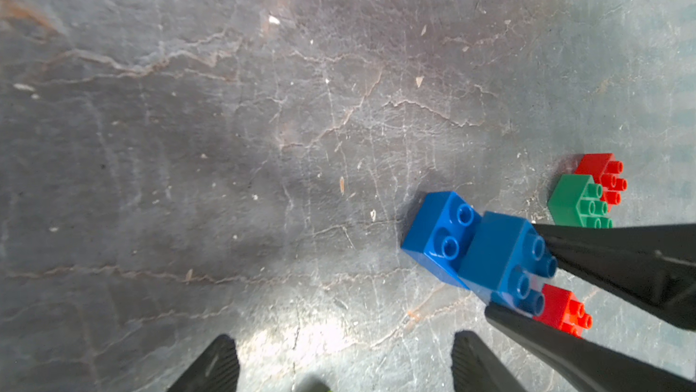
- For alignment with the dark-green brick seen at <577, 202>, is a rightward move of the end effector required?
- yes
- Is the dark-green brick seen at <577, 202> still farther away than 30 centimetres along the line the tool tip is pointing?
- no
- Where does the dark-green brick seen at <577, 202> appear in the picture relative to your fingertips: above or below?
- above
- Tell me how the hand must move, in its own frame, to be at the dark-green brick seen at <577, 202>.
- right: 16.3 centimetres, down: 2.7 centimetres, forward: 12.4 centimetres
